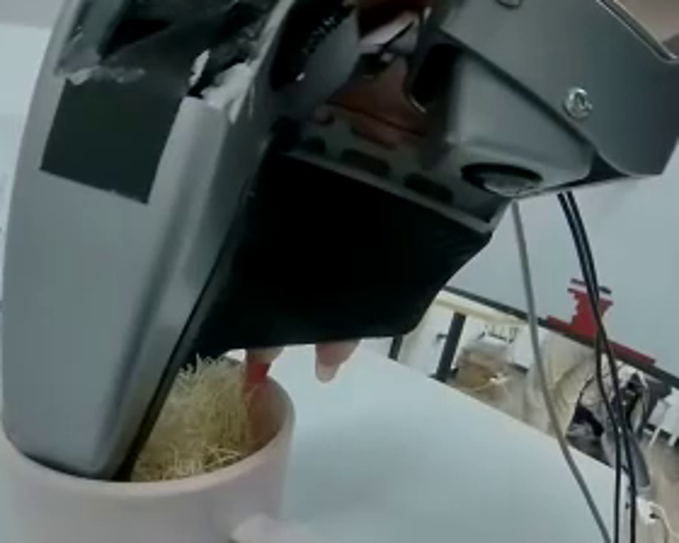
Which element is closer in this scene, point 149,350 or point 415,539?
point 149,350

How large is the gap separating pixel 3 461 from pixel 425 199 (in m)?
0.137

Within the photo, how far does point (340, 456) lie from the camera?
22.8 centimetres

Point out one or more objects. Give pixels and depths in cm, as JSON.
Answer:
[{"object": "pale pink cup", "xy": [122, 534], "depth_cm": 4.9}]

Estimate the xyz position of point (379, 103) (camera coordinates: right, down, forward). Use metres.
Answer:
(0.012, -0.053, 0.118)

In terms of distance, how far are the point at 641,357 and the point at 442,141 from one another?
712 mm

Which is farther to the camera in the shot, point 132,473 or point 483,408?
point 483,408

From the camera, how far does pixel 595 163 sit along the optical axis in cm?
8.4

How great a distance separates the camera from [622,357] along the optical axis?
58.5 cm

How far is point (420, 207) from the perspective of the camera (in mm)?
126

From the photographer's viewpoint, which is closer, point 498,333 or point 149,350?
point 149,350

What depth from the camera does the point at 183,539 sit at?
0.054 metres

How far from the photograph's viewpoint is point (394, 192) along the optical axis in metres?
0.124

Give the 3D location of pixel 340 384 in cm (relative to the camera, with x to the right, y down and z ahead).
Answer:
(0.2, 11.4, 36.4)

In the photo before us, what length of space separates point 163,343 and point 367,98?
94 millimetres

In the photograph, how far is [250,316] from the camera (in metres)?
0.117

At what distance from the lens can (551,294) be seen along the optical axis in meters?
0.745
